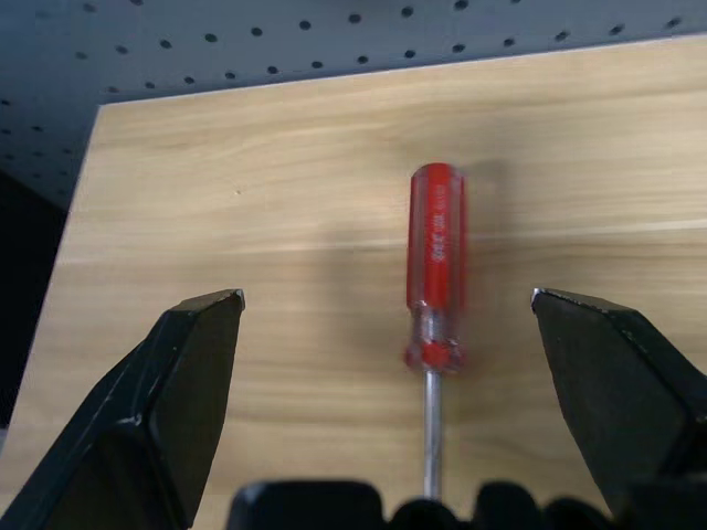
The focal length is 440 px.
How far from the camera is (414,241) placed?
161mm

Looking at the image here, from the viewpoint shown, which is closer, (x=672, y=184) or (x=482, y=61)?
(x=672, y=184)

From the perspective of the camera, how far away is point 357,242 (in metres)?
0.190

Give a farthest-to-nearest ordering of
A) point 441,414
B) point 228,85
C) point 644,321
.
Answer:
point 228,85, point 441,414, point 644,321

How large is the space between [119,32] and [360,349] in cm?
19.9

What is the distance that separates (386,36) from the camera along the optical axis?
212mm

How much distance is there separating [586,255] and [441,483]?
10.4 cm

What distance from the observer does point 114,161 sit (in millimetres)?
241

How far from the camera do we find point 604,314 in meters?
0.078

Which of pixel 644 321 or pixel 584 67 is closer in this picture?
pixel 644 321

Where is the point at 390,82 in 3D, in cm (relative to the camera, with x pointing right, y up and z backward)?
(1.9, 9.6, -22.4)

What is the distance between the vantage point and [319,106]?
0.227m

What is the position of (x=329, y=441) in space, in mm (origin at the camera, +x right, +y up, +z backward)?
(-9, -64, -161)

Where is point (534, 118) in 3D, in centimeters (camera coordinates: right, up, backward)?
(8.3, 6.9, -20.0)

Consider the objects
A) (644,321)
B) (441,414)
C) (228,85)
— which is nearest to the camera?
(644,321)

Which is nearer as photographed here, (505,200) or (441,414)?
(441,414)

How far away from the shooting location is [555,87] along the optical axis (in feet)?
0.671

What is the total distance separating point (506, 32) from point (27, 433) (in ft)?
0.928

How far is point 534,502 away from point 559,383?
0.041m

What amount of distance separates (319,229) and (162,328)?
12.6 centimetres

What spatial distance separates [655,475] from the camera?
65 millimetres

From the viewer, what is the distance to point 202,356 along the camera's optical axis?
7.6 centimetres

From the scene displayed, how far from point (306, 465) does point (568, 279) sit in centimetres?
12.2
